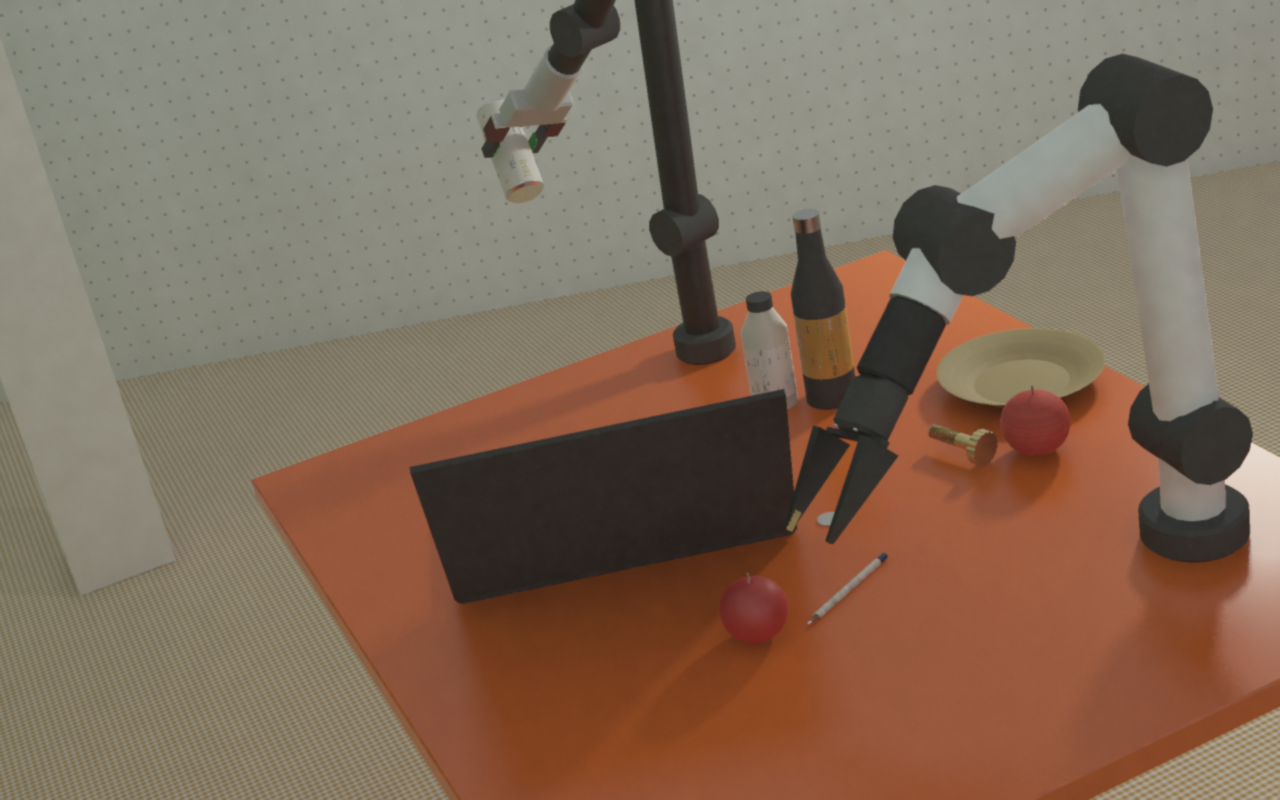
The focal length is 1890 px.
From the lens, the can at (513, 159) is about two hundred forty-five centimetres away.
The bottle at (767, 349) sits two hundred fifteen centimetres from the camera.
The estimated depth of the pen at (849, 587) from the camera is one hundred eighty-three centimetres.
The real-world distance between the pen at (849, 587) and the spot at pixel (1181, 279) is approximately forty-three centimetres.
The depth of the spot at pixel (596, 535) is one hundred eighty-nine centimetres.
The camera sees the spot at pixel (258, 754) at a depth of three hundred twenty centimetres.
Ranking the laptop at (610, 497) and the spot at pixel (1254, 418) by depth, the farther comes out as the spot at pixel (1254, 418).
